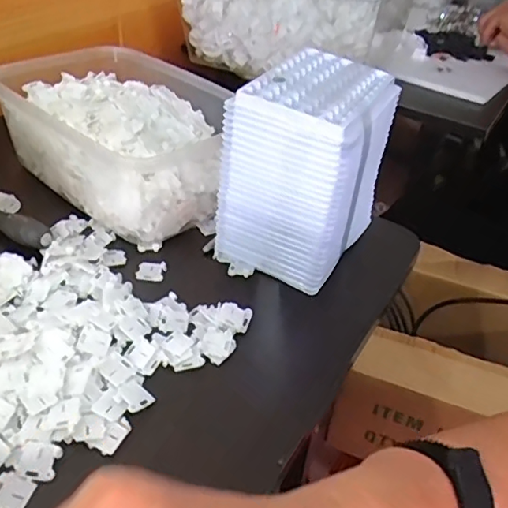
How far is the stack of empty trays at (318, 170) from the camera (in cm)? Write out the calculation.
Edge pixels: (323, 51), (272, 276)
Physical size ≈ 19.2 cm
Size in pixels = √((323 - 272)² + (276 - 51)²) = 231 px
Focal length ≈ 550 px
Distance from the camera = focal length × physical size / size in pixels = 550 × 19.2 / 231 = 45.7 cm
